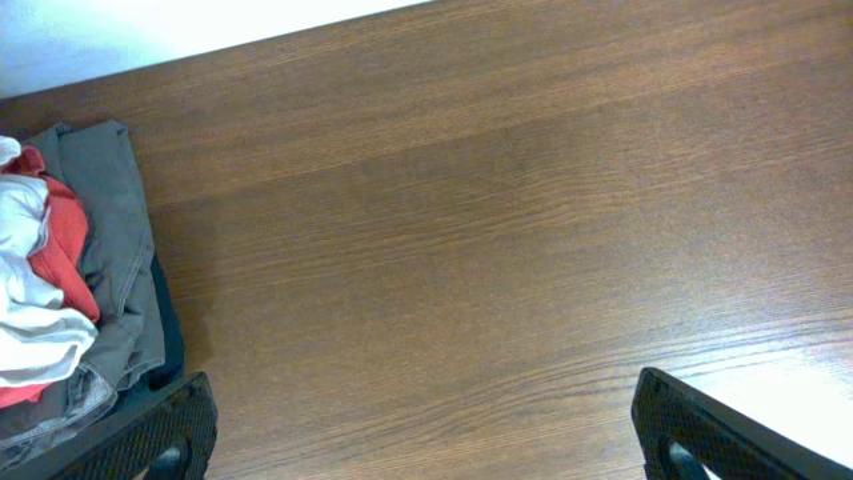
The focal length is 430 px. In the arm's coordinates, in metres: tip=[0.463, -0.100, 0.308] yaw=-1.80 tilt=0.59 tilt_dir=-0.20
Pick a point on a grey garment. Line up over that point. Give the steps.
Grey garment: pixel (89, 162)
Going straight down, the gripper lands at: (432, 322)
Offset right in the picture ≈ -0.309 m
Offset up in the picture ≈ 0.139 m
Picture right, in the arm's axes = (cos(yaw), sin(yaw)) = (cos(-1.80), sin(-1.80)) = (-0.227, -0.974)
Picture up, in the arm's axes = (-sin(yaw), cos(yaw)) = (0.974, -0.227)
Move = offset right × picture right + offset up × picture up = -0.309 × (-0.227, -0.974) + 0.139 × (0.974, -0.227) = (0.206, 0.269) m
Target = tip + move = (0.463, -0.100) + (0.206, 0.269) = (0.669, 0.169) m
Distance to move = √(0.206² + 0.269²) = 0.339 m
Lined up before the move (within 0.02 m)? 0.339 ≥ 0.02, so no
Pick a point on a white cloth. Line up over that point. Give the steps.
White cloth: pixel (48, 332)
Going straight down, the gripper lands at: (432, 322)
Offset right in the picture ≈ -0.276 m
Offset up in the picture ≈ -0.007 m
Picture right, in the arm's axes = (cos(yaw), sin(yaw)) = (cos(-1.80), sin(-1.80)) = (-0.227, -0.974)
Picture up, in the arm's axes = (-sin(yaw), cos(yaw)) = (0.974, -0.227)
Move = offset right × picture right + offset up × picture up = -0.276 × (-0.227, -0.974) + (-0.007) × (0.974, -0.227) = (0.056, 0.270) m
Target = tip + move = (0.463, -0.100) + (0.056, 0.270) = (0.519, 0.170) m
Distance to move = √(0.056² + 0.270²) = 0.276 m
Lined up before the move (within 0.02 m)? 0.276 ≥ 0.02, so no
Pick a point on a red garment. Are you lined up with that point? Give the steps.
Red garment: pixel (55, 260)
Going straight down, the gripper lands at: (432, 322)
Offset right in the picture ≈ -0.288 m
Offset up in the picture ≈ 0.047 m
Picture right, in the arm's axes = (cos(yaw), sin(yaw)) = (cos(-1.80), sin(-1.80)) = (-0.227, -0.974)
Picture up, in the arm's axes = (-sin(yaw), cos(yaw)) = (0.974, -0.227)
Move = offset right × picture right + offset up × picture up = -0.288 × (-0.227, -0.974) + 0.047 × (0.974, -0.227) = (0.111, 0.270) m
Target = tip + move = (0.463, -0.100) + (0.111, 0.270) = (0.574, 0.170) m
Distance to move = √(0.111² + 0.270²) = 0.292 m
Lined up (within 0.02 m)? 0.292 ≥ 0.02, so no
